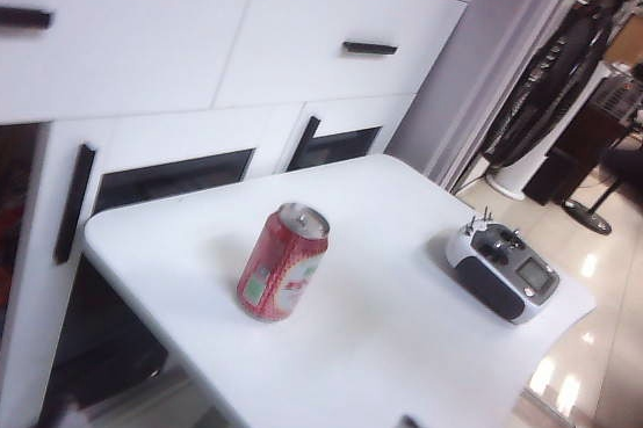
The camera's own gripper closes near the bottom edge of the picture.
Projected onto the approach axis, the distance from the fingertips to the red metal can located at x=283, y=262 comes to 34.0 cm.
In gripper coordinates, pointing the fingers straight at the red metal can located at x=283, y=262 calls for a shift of 0.8 cm right and 19.7 cm down.
